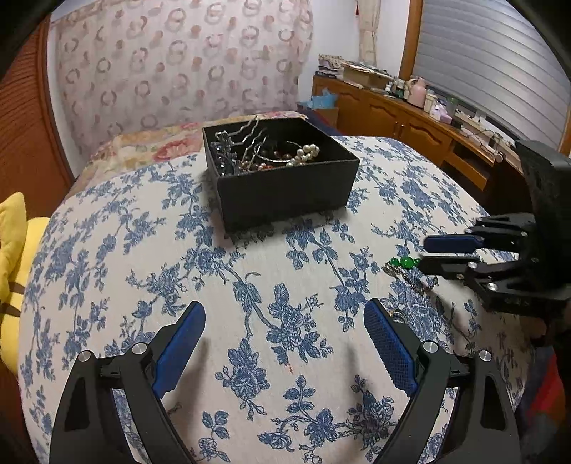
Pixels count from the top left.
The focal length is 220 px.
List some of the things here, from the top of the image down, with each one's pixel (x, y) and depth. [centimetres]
1. cardboard box: [368, 79], 124.9 cm
2. cardboard box: [331, 115], 162.8 cm
3. wooden cabinet: [381, 118], 129.6 cm
4. wooden cabinet: [433, 144], 101.2 cm
5. black box: [245, 200], 16.9 cm
6. green bead bracelet: [406, 262], 17.6 cm

